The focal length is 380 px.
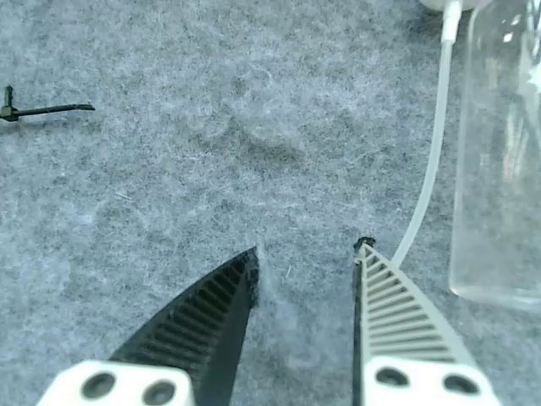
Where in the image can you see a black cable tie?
(42, 109)

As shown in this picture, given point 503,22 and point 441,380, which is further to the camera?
point 503,22

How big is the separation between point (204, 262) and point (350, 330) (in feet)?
0.180

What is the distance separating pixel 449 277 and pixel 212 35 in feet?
0.383

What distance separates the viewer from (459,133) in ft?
0.415

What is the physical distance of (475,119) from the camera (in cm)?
12.6

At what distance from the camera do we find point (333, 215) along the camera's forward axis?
130 millimetres

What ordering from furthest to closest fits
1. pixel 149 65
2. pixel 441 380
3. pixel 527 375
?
pixel 149 65, pixel 527 375, pixel 441 380

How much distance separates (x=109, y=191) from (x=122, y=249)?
0.87 inches

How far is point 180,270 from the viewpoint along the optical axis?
136 mm

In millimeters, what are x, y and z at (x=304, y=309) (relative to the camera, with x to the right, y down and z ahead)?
(12, 36, 129)

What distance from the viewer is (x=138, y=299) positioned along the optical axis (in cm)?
13.7

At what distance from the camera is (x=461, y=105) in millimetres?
127

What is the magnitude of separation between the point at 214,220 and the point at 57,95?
0.078 metres

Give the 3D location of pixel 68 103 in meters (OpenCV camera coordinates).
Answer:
(-0.077, -0.038, 0.146)

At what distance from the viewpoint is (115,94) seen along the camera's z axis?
0.144 meters

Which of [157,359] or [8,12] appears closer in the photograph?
[157,359]

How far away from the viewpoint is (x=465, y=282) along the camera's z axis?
123mm
